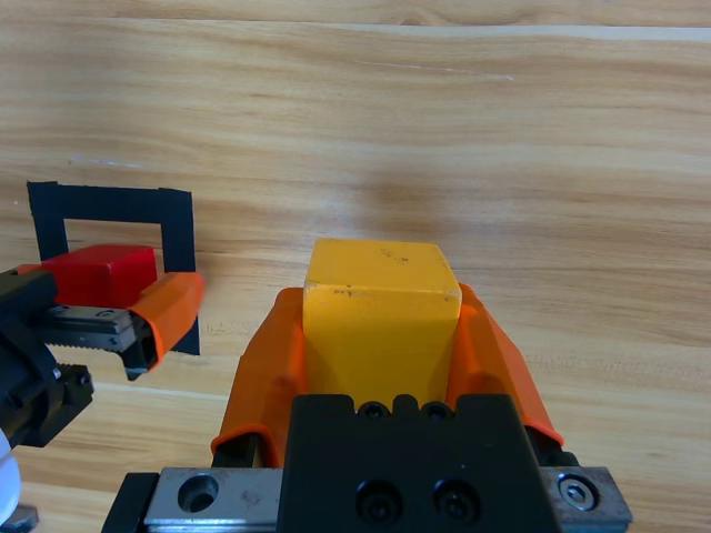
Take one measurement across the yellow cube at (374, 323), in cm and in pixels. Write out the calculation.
Real size ~ 4.1 cm
Edges: (304, 320), (455, 328)
Apparent size = sqrt((455 - 304)**2 + (328 - 320)**2) = 151 px
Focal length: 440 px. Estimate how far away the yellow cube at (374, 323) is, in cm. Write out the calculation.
Depth = focal length * real size / apparent size = 440 * 4.1 / 151 = 11.9 cm
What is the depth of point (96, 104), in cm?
23.7
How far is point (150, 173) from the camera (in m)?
0.245
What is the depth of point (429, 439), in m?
0.074
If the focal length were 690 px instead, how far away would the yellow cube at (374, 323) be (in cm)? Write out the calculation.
Depth = focal length * real size / apparent size = 690 * 4.1 / 151 = 18.7 cm
